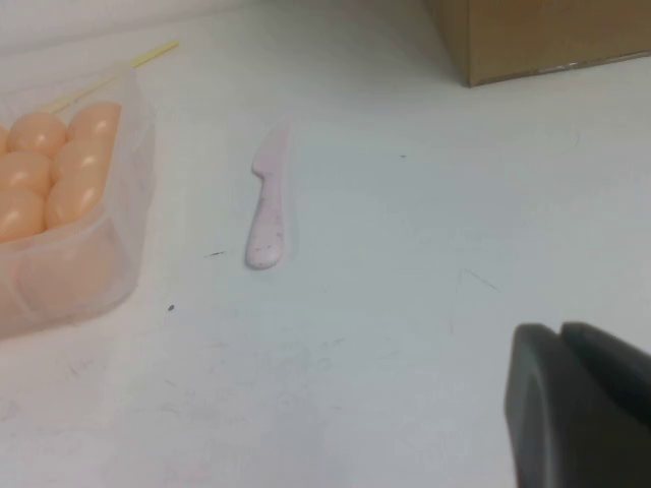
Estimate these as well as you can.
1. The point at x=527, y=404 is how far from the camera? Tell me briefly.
The estimated depth of the point at x=527, y=404 from the camera is 3.6 inches.
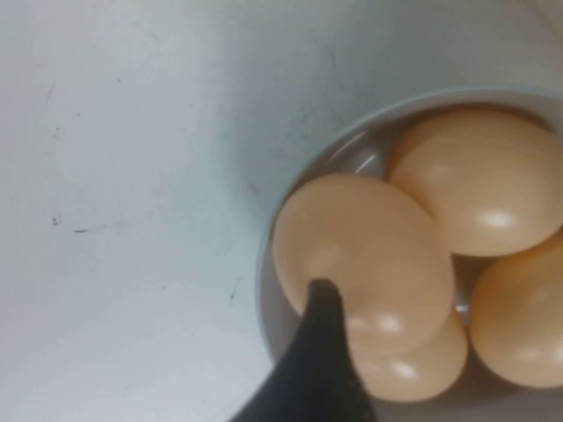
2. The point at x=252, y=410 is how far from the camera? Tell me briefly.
The estimated depth of the point at x=252, y=410 from the camera is 2.9 inches.
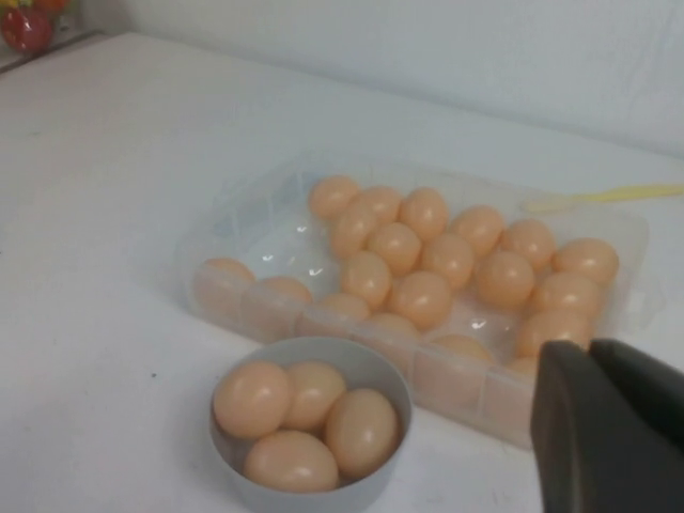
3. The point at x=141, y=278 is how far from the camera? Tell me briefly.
The estimated depth of the point at x=141, y=278 from the camera is 21.4 inches.
